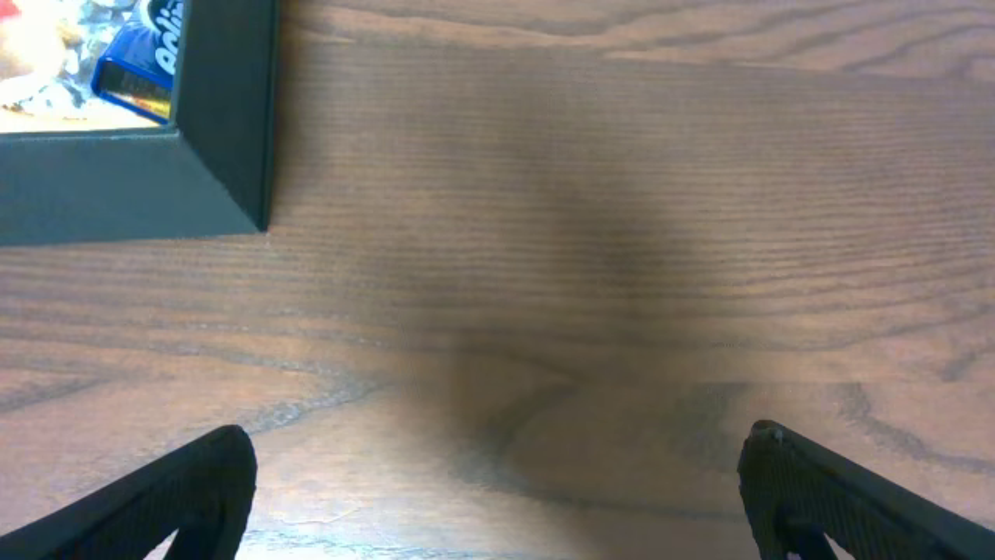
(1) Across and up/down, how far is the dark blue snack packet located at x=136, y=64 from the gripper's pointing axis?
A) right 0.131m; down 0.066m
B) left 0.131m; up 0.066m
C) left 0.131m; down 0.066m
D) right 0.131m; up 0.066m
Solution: B
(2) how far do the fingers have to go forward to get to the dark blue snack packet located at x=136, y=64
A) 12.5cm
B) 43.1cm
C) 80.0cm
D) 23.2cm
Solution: A
